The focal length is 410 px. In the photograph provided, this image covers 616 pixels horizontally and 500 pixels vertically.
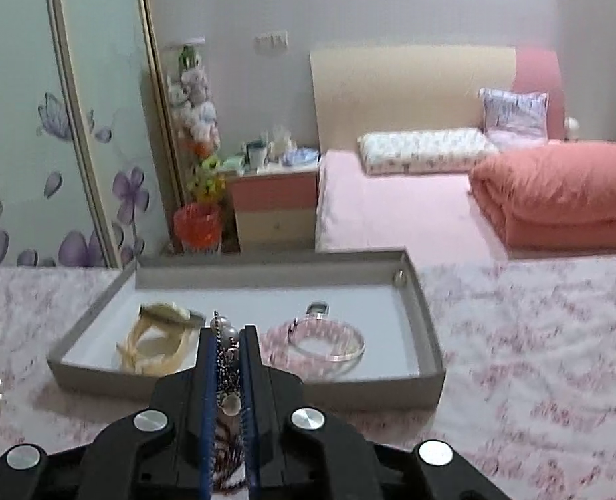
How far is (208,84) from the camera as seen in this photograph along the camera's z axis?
2039 millimetres

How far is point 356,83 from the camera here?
205.1cm

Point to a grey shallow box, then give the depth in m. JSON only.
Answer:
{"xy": [94, 371], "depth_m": 0.290}

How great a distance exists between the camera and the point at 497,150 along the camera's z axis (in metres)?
1.743

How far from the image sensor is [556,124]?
6.459 ft

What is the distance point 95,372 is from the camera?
11.42 inches

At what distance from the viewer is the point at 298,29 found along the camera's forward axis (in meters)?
2.005

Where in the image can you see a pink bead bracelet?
[312,340]

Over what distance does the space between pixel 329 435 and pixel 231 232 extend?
221.7 cm

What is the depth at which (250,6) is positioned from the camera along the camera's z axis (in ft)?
6.438

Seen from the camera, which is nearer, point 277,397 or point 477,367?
point 277,397

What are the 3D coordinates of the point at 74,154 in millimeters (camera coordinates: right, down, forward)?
(-918, -383, 1424)

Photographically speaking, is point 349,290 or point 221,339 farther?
point 349,290

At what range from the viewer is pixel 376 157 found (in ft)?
5.942

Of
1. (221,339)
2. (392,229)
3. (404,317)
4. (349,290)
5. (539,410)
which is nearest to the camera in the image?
(221,339)

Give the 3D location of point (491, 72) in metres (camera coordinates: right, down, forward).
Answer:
(1.044, -0.932, 1.948)

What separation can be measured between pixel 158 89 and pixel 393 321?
2.181 metres

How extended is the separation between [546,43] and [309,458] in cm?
262.3

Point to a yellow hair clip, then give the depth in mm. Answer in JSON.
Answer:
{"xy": [156, 337], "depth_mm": 382}

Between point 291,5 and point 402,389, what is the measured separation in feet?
7.189
